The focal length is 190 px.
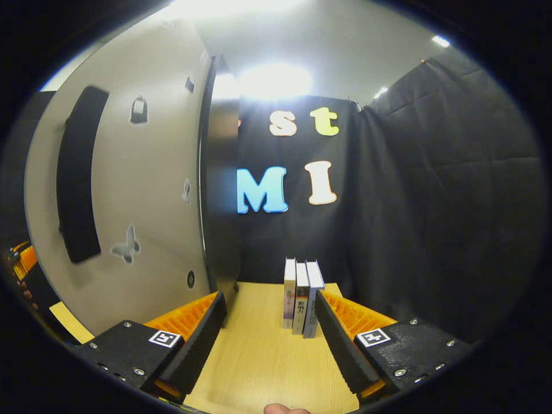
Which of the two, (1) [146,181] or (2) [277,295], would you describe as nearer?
(1) [146,181]

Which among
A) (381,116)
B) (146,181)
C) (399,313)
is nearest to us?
(146,181)

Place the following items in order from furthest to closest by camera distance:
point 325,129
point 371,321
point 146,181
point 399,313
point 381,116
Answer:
point 325,129 > point 381,116 > point 399,313 > point 146,181 > point 371,321

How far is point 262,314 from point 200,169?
0.543 meters

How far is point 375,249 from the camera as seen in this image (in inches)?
29.17

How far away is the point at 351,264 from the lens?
87.5 cm

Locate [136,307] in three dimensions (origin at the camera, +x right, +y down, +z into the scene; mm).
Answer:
(-162, 132, 134)

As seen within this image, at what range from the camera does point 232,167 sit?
23.59 inches

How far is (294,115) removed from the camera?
1.130 meters

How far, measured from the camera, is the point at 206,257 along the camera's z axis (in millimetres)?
387

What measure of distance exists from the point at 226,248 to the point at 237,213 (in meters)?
0.202

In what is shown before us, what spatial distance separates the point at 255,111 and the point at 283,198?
76.9 cm

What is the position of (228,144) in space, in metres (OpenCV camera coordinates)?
(-0.149, -0.225, 0.537)

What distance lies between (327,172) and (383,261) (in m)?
0.617

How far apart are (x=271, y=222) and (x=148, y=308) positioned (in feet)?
2.628

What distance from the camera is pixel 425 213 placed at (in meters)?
0.520

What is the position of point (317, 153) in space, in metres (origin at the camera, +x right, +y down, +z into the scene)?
(0.246, -0.360, 1.037)

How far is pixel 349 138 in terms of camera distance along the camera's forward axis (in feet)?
3.407

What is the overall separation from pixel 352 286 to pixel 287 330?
0.531 meters

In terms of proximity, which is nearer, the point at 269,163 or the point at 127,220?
the point at 127,220

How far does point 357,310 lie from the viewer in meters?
0.097

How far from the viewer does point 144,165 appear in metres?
0.184
